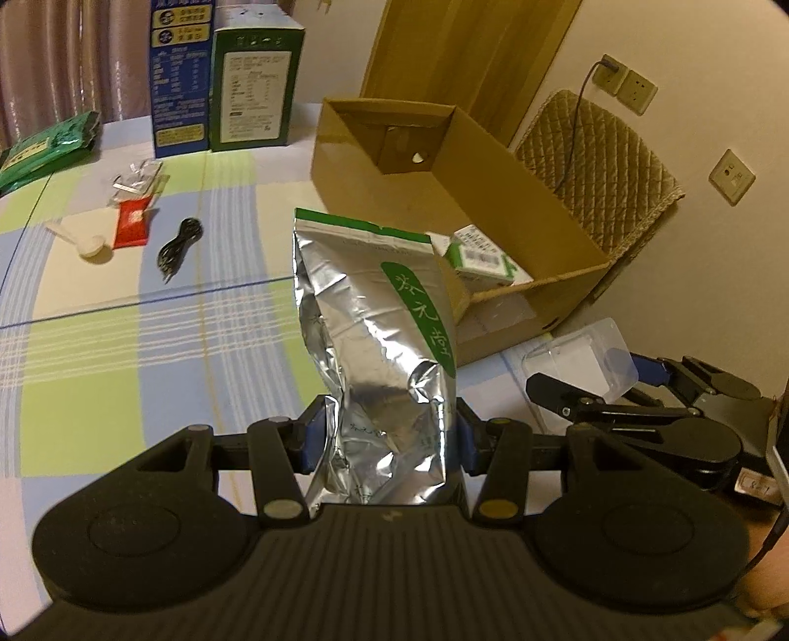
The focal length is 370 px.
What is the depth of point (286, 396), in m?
0.312
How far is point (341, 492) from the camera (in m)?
0.122
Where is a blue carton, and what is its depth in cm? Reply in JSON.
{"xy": [179, 76], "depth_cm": 36.3}
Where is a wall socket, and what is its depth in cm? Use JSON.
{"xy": [636, 92], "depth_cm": 58.7}
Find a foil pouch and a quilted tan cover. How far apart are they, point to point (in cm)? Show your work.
Foil pouch: pixel (371, 295), depth ≈ 14.3 cm
Quilted tan cover: pixel (617, 188), depth ≈ 66.5 cm
Gap in the image plane ≈ 57.5 cm
Depth gap = 66.5 - 14.3 = 52.2 cm
Distance = √(gap in the image plane² + depth gap²) = √(57.5² + 52.2²) = 77.7 cm
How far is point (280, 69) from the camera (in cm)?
42.2
